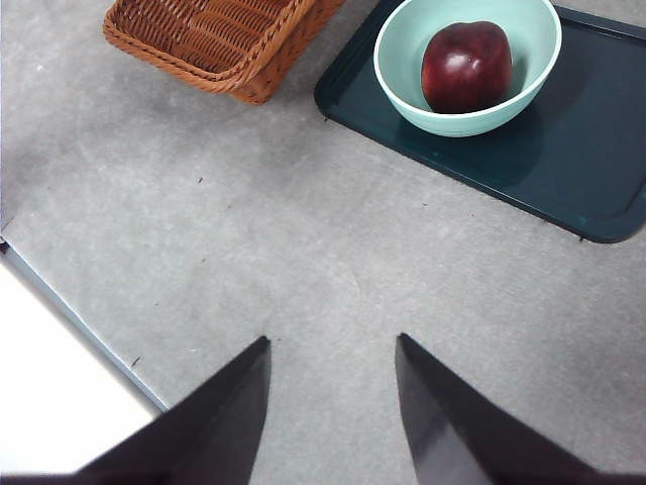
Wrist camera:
1. A vertical line starts at the photo's centre and slides sideways. To cross the dark maroon plum before reaching a side edge, which way should it slide, left or right? Format: JSON
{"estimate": "right"}
2. Should an alarm that triggers when the dark maroon plum is right of the gripper in the camera view stay silent? Format: JSON
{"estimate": "no"}
3. Does the left side of the frame lie nearer to the basket at [217, 41] than the right side does? Format: JSON
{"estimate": "yes"}
